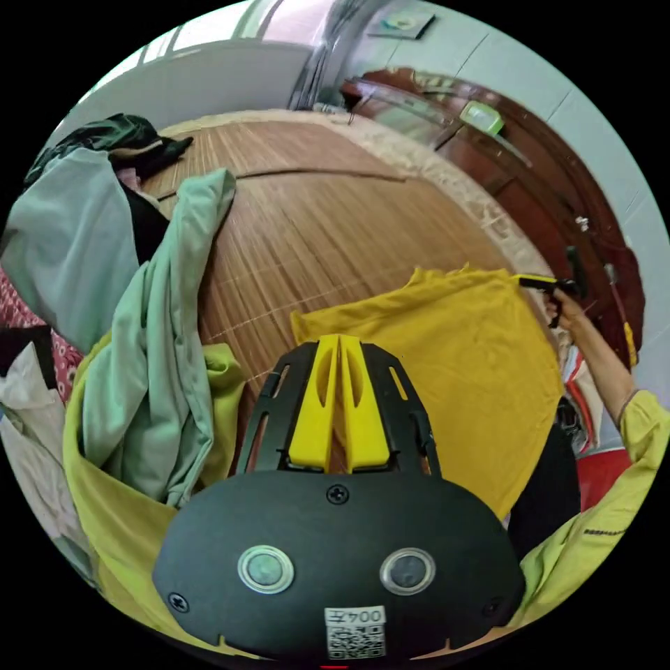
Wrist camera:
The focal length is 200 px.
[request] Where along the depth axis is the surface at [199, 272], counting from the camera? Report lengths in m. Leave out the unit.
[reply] 0.184
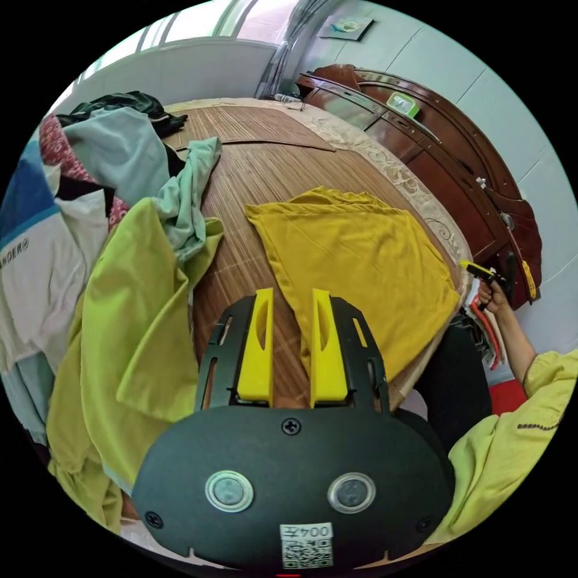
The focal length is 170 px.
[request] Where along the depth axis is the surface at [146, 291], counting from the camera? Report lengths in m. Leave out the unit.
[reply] 0.130
